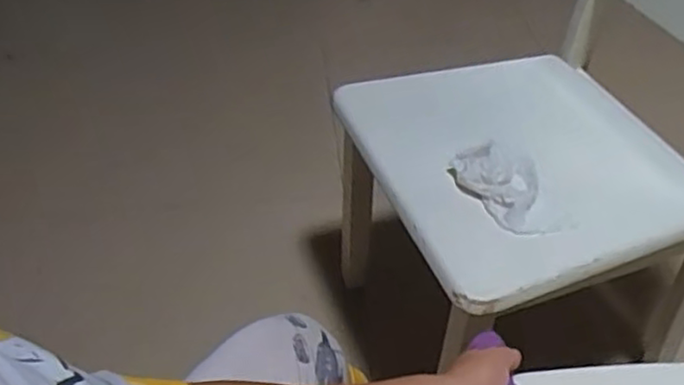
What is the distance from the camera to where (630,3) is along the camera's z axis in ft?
3.201

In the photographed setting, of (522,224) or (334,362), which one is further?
(522,224)

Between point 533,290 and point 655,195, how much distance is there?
9.16 inches

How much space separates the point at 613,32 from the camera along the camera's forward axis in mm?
1046

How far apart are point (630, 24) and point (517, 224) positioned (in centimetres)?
40.5

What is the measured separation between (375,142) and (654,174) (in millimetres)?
371

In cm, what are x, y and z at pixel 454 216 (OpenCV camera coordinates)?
(13.6, 2.9, 83.3)

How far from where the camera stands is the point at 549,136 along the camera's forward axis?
92.4 cm

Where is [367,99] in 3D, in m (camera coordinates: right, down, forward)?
(0.038, -0.138, 1.026)

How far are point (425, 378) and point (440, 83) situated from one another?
23.74 inches

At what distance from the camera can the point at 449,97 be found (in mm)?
1005

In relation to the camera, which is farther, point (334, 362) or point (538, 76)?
point (538, 76)

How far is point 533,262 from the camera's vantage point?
77.7 cm

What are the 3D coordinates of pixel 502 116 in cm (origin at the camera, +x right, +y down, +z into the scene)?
(22.3, -10.6, 95.8)

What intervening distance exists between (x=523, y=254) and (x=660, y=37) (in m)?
0.415

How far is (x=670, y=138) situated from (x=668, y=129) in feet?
0.043

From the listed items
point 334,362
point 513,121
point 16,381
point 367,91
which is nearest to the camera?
point 16,381

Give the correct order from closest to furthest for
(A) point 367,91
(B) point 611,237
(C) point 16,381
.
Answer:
(C) point 16,381, (B) point 611,237, (A) point 367,91

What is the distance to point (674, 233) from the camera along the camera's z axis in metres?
0.812

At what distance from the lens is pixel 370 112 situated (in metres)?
1.003

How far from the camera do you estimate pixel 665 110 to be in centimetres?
99.9

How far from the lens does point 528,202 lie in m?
0.832

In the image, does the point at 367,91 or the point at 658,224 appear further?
the point at 367,91
